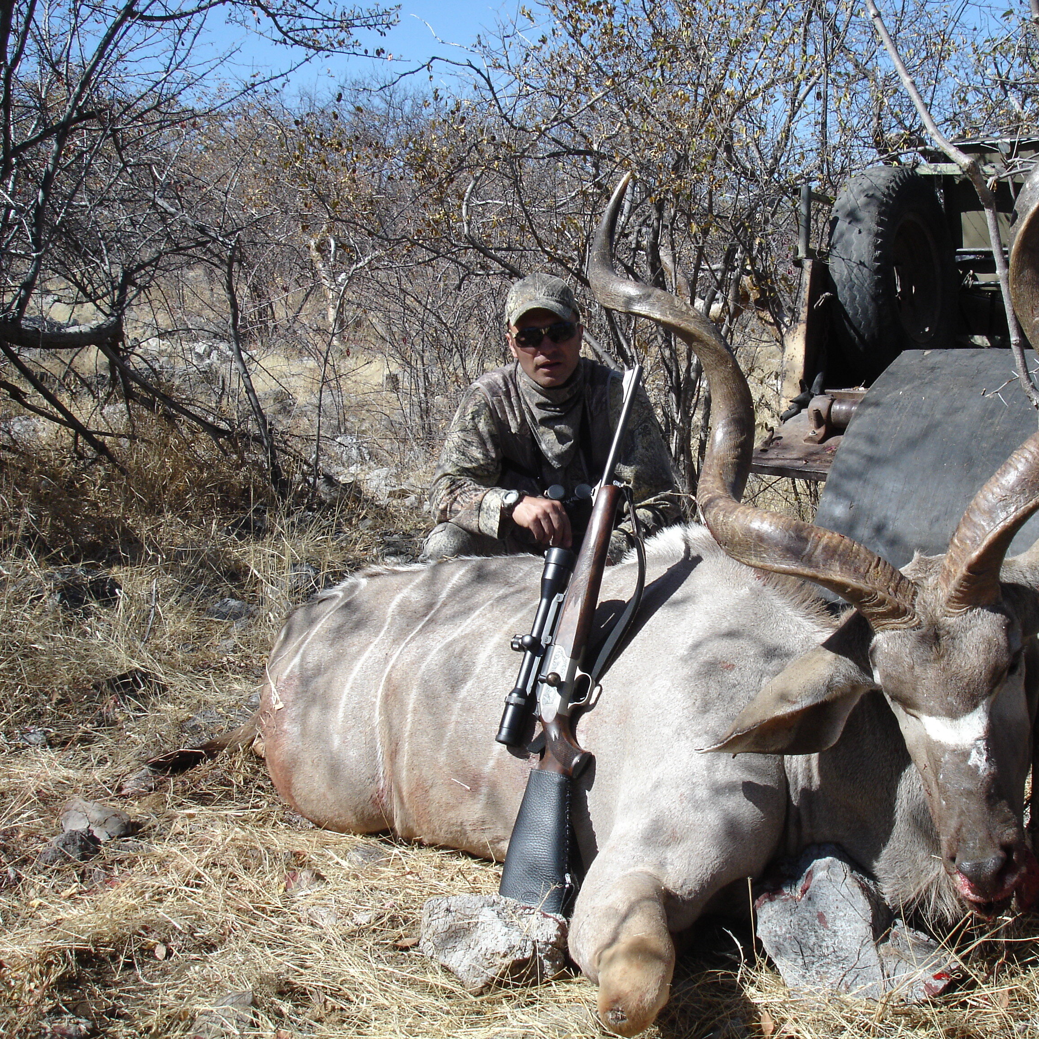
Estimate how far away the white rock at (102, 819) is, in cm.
352.0
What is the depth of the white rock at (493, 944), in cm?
273.8
